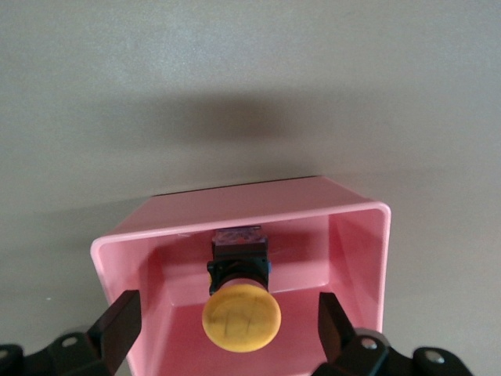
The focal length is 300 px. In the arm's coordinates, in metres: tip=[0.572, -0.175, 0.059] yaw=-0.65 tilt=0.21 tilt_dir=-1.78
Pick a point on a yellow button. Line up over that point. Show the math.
Yellow button: pixel (242, 316)
Going straight down, the gripper lands at: (232, 299)
Gap right in the image ≈ 0.004 m
Gap up in the image ≈ 0.004 m
Image right, in the arm's axes = (cos(yaw), sin(yaw)) = (cos(-0.65), sin(-0.65)) = (0.796, -0.605)
Image up, in the arm's axes = (-sin(yaw), cos(yaw)) = (0.605, 0.796)
Move = gap right × image right + gap up × image up = 0.004 × (0.796, -0.605) + 0.004 × (0.605, 0.796) = (0.006, 0.001) m
New position = tip + move = (0.572, -0.175) + (0.006, 0.001) = (0.578, -0.174) m
Length of the move = √(0.006² + 0.001²) = 0.006 m
Lined up before the move (within 0.02 m)? 0.006 < 0.02, so yes
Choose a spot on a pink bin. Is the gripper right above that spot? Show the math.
Pink bin: pixel (369, 235)
Going straight down, the gripper lands at: (232, 299)
Gap right in the image ≈ 0.076 m
Gap up in the image ≈ 0.032 m
Image right, in the arm's axes = (cos(yaw), sin(yaw)) = (cos(-0.65), sin(-0.65)) = (0.796, -0.605)
Image up, in the arm's axes = (-sin(yaw), cos(yaw)) = (0.605, 0.796)
Move = gap right × image right + gap up × image up = 0.076 × (0.796, -0.605) + 0.032 × (0.605, 0.796) = (0.080, -0.021) m
New position = tip + move = (0.572, -0.175) + (0.080, -0.021) = (0.652, -0.196) m
Length of the move = √(0.080² + (-0.021)²) = 0.083 m
Lined up (within 0.02 m)? 0.083 ≥ 0.02, so no
